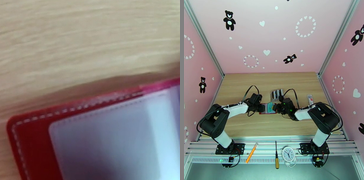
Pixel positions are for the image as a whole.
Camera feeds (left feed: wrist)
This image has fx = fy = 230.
[INFO] the open dark-red leather wallet at (32, 166) depth value: 85mm
[INFO] the open dark-red leather wallet at (32, 166) to the spot at (118, 91) straight line: 48mm
[INFO] the spot at (95, 41) camera depth: 100mm
[INFO] the spot at (151, 152) z-depth: 96mm
